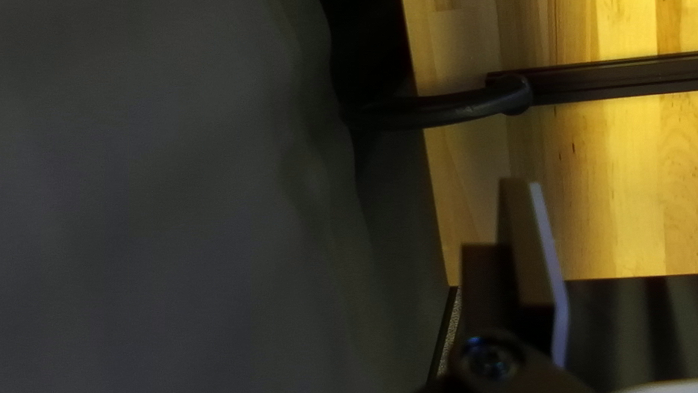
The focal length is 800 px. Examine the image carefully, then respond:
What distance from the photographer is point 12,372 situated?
320 millimetres

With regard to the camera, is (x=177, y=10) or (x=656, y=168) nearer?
(x=177, y=10)

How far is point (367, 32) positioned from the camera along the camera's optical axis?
0.614m

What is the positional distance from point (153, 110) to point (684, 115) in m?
0.320

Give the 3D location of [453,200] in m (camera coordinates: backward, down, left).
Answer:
(-0.554, 0.003, -0.075)

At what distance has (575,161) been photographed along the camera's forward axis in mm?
518

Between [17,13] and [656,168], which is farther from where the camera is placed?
[656,168]

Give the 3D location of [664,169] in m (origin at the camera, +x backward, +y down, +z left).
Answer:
(-0.505, -0.018, -0.209)

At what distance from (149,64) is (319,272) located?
0.721 feet

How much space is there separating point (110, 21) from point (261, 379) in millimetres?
228

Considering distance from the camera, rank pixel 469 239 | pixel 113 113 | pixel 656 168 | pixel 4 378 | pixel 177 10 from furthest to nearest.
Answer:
pixel 469 239, pixel 656 168, pixel 177 10, pixel 113 113, pixel 4 378

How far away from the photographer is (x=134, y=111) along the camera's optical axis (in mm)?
403

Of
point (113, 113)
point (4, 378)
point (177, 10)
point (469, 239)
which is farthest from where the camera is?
point (469, 239)

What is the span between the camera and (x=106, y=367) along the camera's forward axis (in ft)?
1.206

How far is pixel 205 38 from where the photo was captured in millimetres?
469

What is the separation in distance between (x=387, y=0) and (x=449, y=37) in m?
0.065

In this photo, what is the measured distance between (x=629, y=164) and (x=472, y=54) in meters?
0.128

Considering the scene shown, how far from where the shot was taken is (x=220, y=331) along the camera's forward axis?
1.499ft

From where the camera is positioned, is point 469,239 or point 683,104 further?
point 469,239

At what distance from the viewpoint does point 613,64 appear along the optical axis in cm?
48.0

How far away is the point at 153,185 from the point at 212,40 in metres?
0.109

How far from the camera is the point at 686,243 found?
521 mm

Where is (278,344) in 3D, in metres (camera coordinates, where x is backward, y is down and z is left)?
(-0.515, 0.096, 0.044)
